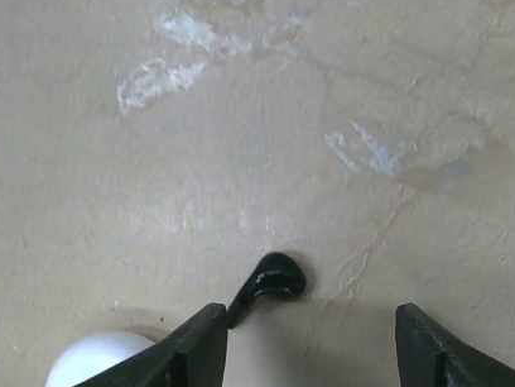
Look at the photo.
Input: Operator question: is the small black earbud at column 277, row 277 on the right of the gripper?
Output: No.
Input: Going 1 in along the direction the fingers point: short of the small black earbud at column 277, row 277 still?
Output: No.
